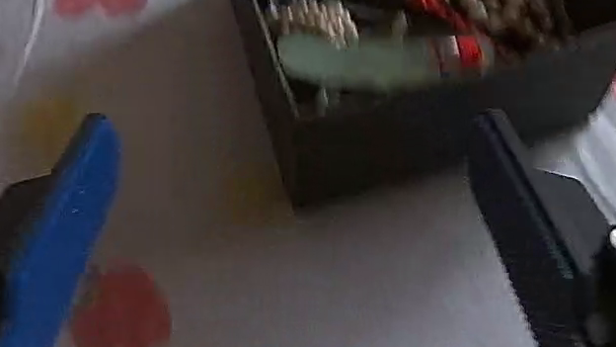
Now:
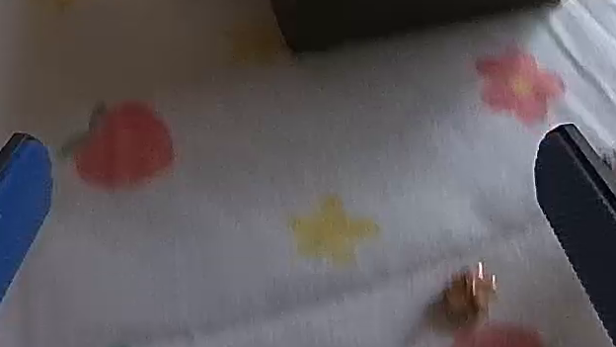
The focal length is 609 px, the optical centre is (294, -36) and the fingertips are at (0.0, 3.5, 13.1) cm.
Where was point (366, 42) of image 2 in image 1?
[376, 190]
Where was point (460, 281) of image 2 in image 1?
out of view
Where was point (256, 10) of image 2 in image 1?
[257, 154]
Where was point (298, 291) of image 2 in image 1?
out of view
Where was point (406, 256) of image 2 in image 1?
out of view
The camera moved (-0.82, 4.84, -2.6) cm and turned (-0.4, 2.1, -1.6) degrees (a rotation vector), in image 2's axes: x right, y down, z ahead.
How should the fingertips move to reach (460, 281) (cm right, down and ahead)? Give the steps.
Match in image 1: out of view, so can't triangulate
Depth by eye ≈ 15.3 cm
Right of the camera ≈ 4.8 cm
Down from the camera ≈ 9.1 cm
From the fingertips = (right, down, depth) - fingertips = (4.8, 9.1, 15.3) - (0.0, 3.5, 13.1) = (4.8, 5.6, 2.2) cm
Between the fingers? no
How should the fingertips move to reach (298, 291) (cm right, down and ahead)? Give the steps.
Match in image 1: out of view, so can't triangulate
Depth by eye ≈ 15.2 cm
Right of the camera ≈ 0.1 cm
Down from the camera ≈ 9.1 cm
From the fingertips = (right, down, depth) - fingertips = (0.1, 9.1, 15.2) - (0.0, 3.5, 13.1) = (0.1, 5.6, 2.1) cm
Between the fingers? no
